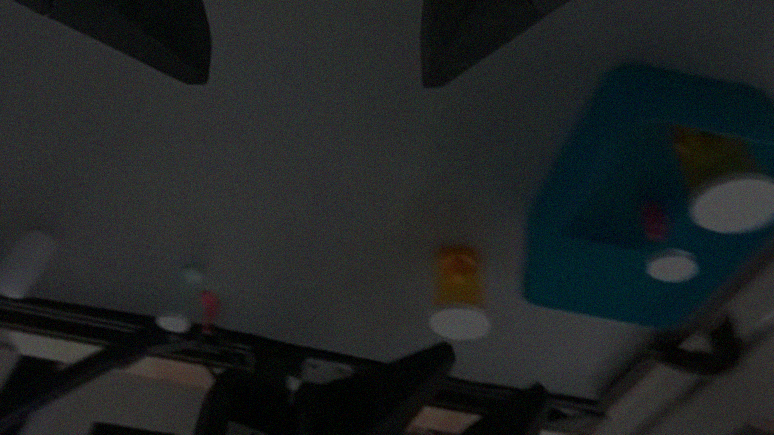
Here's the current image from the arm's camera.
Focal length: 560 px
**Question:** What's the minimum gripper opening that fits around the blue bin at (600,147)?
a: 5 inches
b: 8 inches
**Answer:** a: 5 inches

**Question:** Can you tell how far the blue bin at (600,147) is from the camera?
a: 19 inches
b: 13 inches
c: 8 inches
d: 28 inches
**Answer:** b: 13 inches

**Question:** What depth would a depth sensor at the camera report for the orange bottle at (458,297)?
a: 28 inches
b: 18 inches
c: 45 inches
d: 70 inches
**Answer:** b: 18 inches

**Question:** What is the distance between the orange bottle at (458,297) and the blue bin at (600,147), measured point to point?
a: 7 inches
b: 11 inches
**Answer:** a: 7 inches

